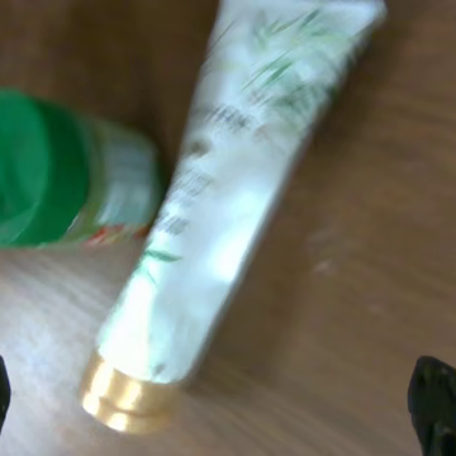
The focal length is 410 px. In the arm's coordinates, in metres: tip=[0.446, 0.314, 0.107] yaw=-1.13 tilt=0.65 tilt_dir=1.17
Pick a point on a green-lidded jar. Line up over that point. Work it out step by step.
Green-lidded jar: pixel (53, 179)
Going straight down, the gripper lands at: (314, 309)
Error right in the image ≈ -0.082 m
Error up in the image ≈ 0.055 m
Image right, in the arm's axes = (cos(yaw), sin(yaw)) = (cos(-1.13), sin(-1.13)) = (0.427, -0.904)
Image up, in the arm's axes = (-sin(yaw), cos(yaw)) = (0.904, 0.427)
Move = error right · image right + error up · image up = -0.082 · (0.427, -0.904) + 0.055 · (0.904, 0.427) = (0.015, 0.098) m
New position = tip + move = (0.446, 0.314) + (0.015, 0.098) = (0.461, 0.412) m
Length of the move = √(0.015² + 0.098²) = 0.099 m
Lined up before moving (within 0.02 m)? 0.099 ≥ 0.02, so no
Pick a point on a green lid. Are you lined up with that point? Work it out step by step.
Green lid: pixel (17, 165)
Going straight down, the gripper lands at: (314, 309)
Error right in the image ≈ -0.100 m
Error up in the image ≈ 0.062 m
Image right, in the arm's axes = (cos(yaw), sin(yaw)) = (cos(-1.13), sin(-1.13)) = (0.427, -0.904)
Image up, in the arm's axes = (-sin(yaw), cos(yaw)) = (0.904, 0.427)
Move = error right · image right + error up · image up = -0.100 · (0.427, -0.904) + 0.062 · (0.904, 0.427) = (0.013, 0.117) m
New position = tip + move = (0.446, 0.314) + (0.013, 0.117) = (0.459, 0.431) m
Length of the move = √(0.013² + 0.117²) = 0.118 m
Lined up (within 0.02 m)? 0.118 ≥ 0.02, so no
